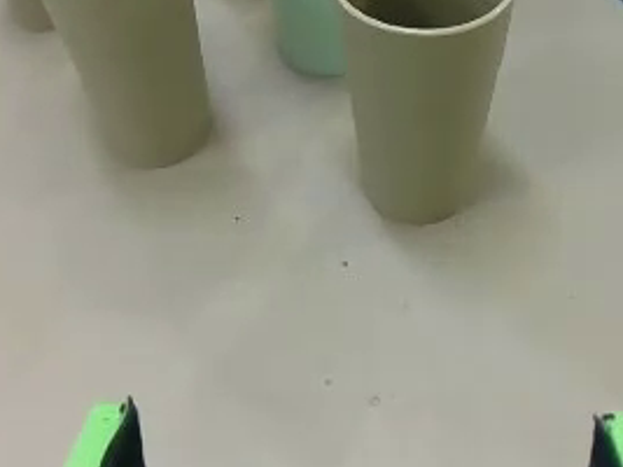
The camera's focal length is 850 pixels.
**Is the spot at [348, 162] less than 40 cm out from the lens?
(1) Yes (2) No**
2

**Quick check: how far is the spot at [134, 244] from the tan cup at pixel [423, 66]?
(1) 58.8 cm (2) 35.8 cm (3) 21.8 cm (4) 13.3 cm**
3

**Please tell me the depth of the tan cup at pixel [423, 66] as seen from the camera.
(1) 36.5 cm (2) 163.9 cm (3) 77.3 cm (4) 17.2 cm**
1

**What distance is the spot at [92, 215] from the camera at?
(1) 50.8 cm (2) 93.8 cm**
1

